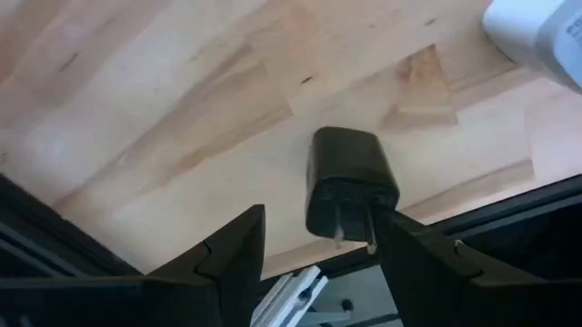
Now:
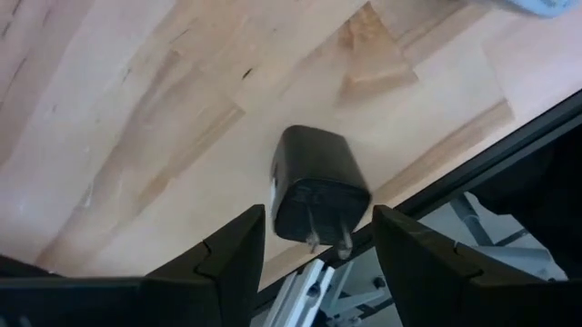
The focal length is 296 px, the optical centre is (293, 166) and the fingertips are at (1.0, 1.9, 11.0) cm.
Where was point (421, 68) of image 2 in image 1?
[463, 114]
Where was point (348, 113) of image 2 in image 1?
[387, 137]
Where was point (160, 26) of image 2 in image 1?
[244, 18]
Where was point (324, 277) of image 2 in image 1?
[317, 285]
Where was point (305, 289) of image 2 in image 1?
[297, 292]
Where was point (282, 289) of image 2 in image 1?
[274, 287]
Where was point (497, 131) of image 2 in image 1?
[516, 186]
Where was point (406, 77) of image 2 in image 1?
[447, 119]
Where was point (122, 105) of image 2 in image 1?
[183, 81]
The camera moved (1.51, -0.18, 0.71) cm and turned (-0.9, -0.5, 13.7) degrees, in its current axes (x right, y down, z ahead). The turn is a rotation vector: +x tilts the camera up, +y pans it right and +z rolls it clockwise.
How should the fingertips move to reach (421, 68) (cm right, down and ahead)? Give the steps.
Match in image 1: (463, 114)
Lens distortion: small
Corrected for the turn = (463, 114) rotated by (0.9, 0.5, -13.7) degrees = (449, 69)
Shift in x = 449 - 421 = 28 px
Pixels from centre = 449 - 293 = 156 px
Depth = (focal length · move right - pixels from centre · move ahead) / shift = (296 · 1.51 - 156 · 0.71) / 28 = (446.96 - 110.76) / 28 = 336.2 / 28 = 12.0 cm
Right of the camera = (x - centre x) · depth / focal length = (421 - 293) · 12.0 / 296 = 5.2 cm
Down from the camera = (y - centre y) · depth / focal length = (68 - 166) · 12.0 / 296 = -4.0 cm
Offset = (right, down, depth) - fingertips = (5.2, -4.0, 12.0) - (1.0, 1.9, 11.0) = (4.2, -5.9, 1.0) cm
Between the fingers? no
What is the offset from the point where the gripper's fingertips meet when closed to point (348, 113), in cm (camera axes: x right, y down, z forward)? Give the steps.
Match in image 1: (387, 137)
Lens distortion: small
Corrected for the turn = (387, 137) rotated by (0.9, 0.5, -13.7) degrees = (380, 110)
Shift in x = 380 - 348 = 32 px
Pixels from centre = 380 - 293 = 87 px
Depth = (focal length · move right - pixels from centre · move ahead) / shift = (296 · 1.51 - 87 · 0.71) / 32 = (446.96 - 61.77) / 32 = 385.19 / 32 = 12.0 cm
Right of the camera = (x - centre x) · depth / focal length = (348 - 293) · 12.0 / 296 = 2.2 cm
Down from the camera = (y - centre y) · depth / focal length = (113 - 166) · 12.0 / 296 = -2.1 cm
Offset = (right, down, depth) - fingertips = (2.2, -2.1, 12.0) - (1.0, 1.9, 11.0) = (1.2, -4.0, 1.0) cm
Between the fingers? no
